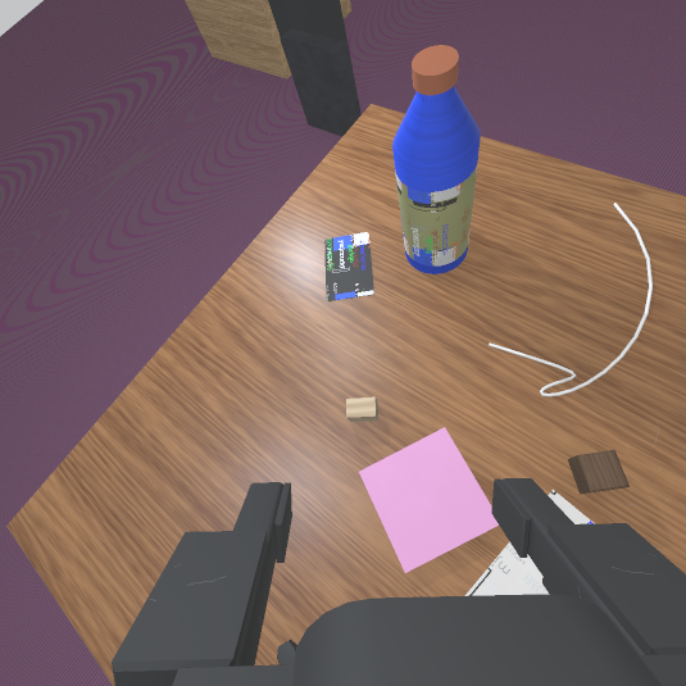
The actual distance between the tile near (427, 499) and the cube near (598, 472) is close to thirteen centimetres.
Measured from the camera, the closer of the tile near (427, 499) and the card near (348, 267) is the tile.
The camera sees the surface at (678, 81) at a depth of one hundred fifty-four centimetres.
Going straight from the card near (348, 267) to the block near (362, 409) covers seventeen centimetres.
The camera depth at the block near (362, 409) is thirty-six centimetres.
The vector from the bottle near (436, 164) to the surface at (104, 126) has a length of two hundred seventy-one centimetres.
Of the surface at (90, 341) and the cube near (598, 472), nearest the camera position is the cube near (598, 472).
